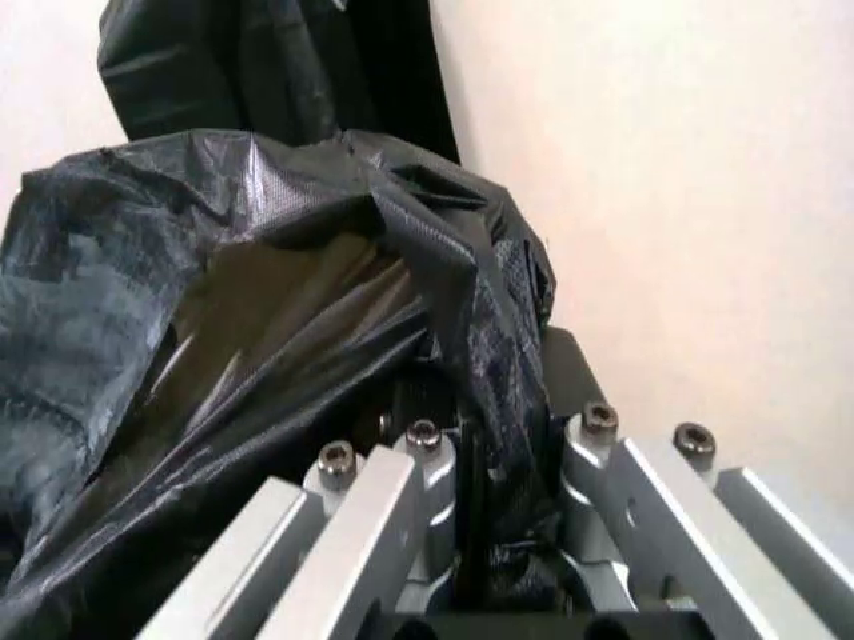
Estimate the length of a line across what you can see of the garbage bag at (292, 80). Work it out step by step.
True size ≈ 26.8 cm
Edge pixels: (103, 80), (441, 80)
Apparent size = 441 - 103 = 338 px
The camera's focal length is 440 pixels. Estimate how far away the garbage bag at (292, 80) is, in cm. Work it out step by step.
Distance = focal length * true size / apparent size = 440 * 26.8 / 338 = 34.9 cm
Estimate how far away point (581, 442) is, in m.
0.089
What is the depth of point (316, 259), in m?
0.123
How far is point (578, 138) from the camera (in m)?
0.380
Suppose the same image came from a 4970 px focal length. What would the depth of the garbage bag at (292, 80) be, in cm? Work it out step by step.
Distance = focal length * true size / apparent size = 4970 * 26.8 / 338 = 394.1 cm
